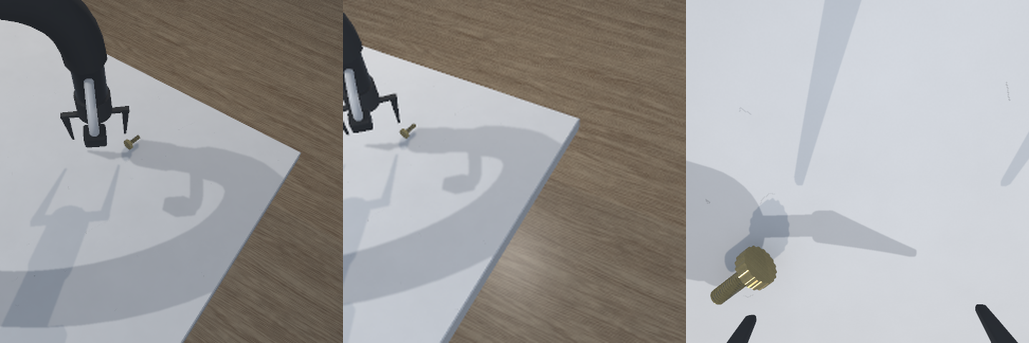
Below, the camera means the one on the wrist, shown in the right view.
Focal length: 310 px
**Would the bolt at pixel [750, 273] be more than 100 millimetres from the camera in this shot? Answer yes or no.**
Yes

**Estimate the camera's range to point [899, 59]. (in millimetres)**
122 millimetres

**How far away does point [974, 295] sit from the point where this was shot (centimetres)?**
15.7 centimetres

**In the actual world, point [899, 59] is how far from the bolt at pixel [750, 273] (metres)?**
0.107 metres

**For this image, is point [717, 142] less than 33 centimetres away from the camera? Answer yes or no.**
Yes

